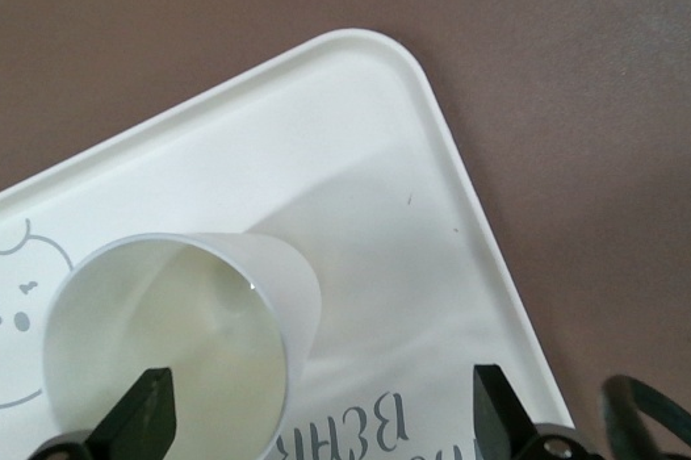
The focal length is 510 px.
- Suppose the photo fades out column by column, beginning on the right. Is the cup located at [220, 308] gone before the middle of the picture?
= no
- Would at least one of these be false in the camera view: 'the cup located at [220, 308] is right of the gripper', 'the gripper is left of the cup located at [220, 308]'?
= yes
